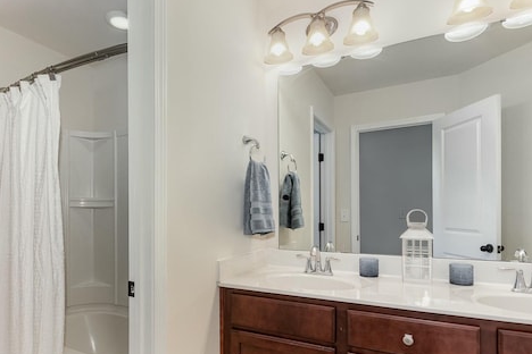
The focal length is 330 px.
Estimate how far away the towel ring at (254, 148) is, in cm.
190.6
